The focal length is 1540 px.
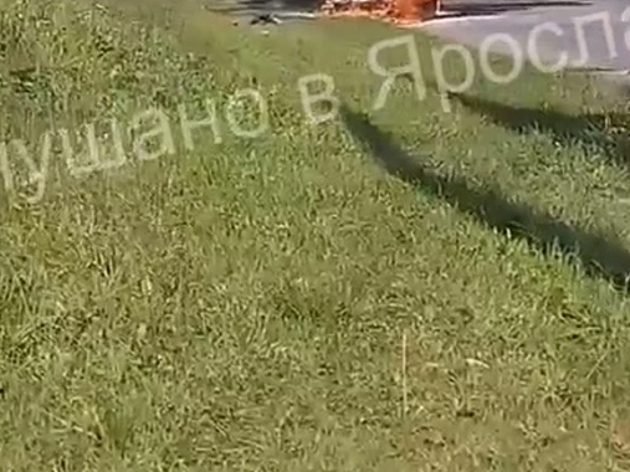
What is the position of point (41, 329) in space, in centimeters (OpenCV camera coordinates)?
(-93, 32, 522)

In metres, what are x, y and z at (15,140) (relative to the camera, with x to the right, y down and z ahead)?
(-1.62, -0.51, 8.29)

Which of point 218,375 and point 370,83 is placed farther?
point 370,83

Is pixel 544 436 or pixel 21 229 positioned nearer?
pixel 544 436

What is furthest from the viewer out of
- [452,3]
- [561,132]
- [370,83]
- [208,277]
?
[452,3]

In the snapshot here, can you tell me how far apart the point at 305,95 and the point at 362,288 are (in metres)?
6.00

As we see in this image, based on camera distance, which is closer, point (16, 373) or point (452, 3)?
point (16, 373)

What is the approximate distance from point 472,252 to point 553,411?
1.77m

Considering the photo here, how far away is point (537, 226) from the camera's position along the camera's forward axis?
22.9 ft

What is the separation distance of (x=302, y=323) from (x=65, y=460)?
57.7 inches

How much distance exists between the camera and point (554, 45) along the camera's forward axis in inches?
779

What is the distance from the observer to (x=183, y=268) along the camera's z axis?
6.05m

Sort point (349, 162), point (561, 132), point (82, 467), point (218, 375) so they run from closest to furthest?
1. point (82, 467)
2. point (218, 375)
3. point (349, 162)
4. point (561, 132)

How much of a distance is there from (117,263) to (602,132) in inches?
191

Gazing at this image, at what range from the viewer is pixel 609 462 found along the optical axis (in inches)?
170

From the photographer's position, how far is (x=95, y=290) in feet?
18.6

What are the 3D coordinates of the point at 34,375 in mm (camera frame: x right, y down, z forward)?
(-879, 437, 4820)

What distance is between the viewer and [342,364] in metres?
5.12

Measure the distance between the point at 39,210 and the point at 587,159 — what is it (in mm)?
3583

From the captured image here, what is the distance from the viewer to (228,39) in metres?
14.9

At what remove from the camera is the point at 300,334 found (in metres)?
5.38

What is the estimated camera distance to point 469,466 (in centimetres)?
428

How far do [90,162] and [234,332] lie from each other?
3.02 metres
